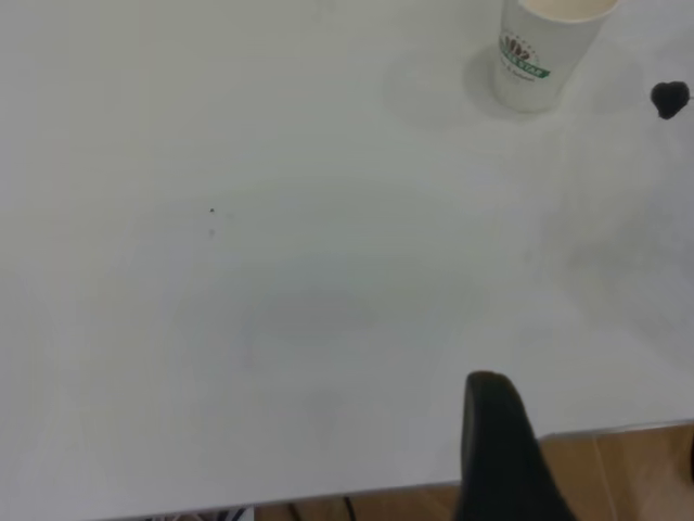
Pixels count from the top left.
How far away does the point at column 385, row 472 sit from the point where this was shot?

About 18.3 inches.

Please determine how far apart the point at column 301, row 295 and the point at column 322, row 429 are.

About 4.2 inches.

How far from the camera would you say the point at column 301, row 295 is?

About 20.5 inches.

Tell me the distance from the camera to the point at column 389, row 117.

About 23.4 inches.

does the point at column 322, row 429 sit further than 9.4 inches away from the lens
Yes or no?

Yes.

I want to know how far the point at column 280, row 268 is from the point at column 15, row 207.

About 9.0 inches.

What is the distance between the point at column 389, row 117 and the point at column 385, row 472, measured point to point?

About 12.0 inches.

